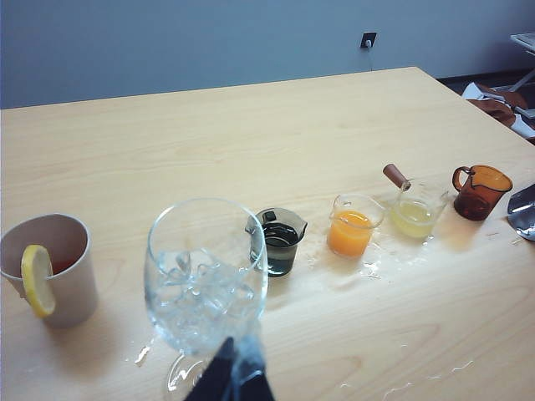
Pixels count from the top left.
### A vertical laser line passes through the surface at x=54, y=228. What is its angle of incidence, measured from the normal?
About 75 deg.

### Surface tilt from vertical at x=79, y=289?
About 7 deg.

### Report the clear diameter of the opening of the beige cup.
About 2.7 inches.

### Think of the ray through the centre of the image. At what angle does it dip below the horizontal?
About 42 deg.

